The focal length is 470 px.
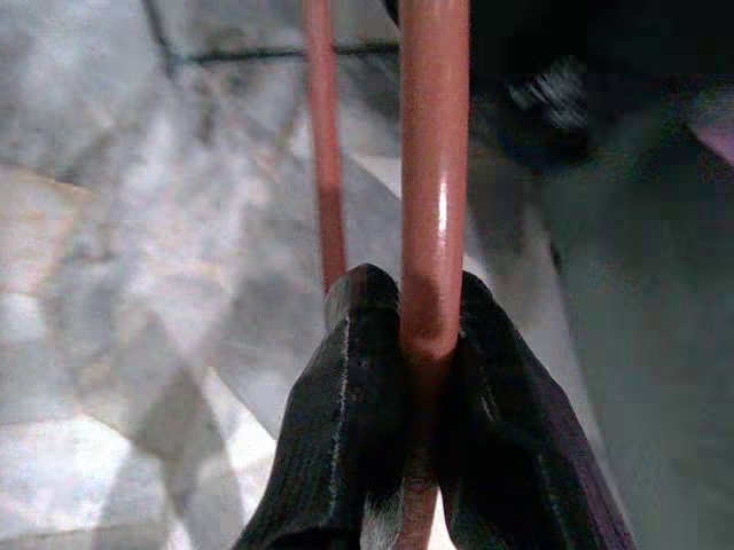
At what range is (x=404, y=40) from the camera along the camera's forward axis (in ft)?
0.202

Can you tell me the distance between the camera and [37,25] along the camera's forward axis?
0.926 metres

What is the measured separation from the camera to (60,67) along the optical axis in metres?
0.900

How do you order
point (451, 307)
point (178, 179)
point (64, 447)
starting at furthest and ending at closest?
point (178, 179) → point (64, 447) → point (451, 307)

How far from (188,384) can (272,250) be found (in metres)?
0.259

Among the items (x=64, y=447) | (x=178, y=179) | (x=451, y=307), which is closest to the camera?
(x=451, y=307)

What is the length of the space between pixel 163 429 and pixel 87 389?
0.133 meters

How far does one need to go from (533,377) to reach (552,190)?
86.0 cm

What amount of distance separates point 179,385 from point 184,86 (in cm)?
57.5

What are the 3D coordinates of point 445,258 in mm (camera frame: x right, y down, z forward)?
(10, -2, 62)

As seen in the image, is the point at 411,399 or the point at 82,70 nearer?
the point at 411,399

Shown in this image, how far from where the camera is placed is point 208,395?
72.6cm

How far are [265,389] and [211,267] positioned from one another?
0.228m

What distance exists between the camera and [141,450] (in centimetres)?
68.9

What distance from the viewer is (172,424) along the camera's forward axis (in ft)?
2.317

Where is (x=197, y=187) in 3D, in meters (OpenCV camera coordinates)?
(-0.308, -0.151, 0.847)

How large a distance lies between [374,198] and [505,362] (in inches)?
32.61

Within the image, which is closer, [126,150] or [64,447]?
[64,447]

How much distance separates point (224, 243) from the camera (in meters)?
0.817

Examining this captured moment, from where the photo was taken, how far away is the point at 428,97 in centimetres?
6.1

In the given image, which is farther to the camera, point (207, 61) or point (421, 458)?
point (207, 61)

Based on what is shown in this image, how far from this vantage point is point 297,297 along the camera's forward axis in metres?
0.797

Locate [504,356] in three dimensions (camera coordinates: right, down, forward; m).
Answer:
(0.019, 0.012, 0.064)
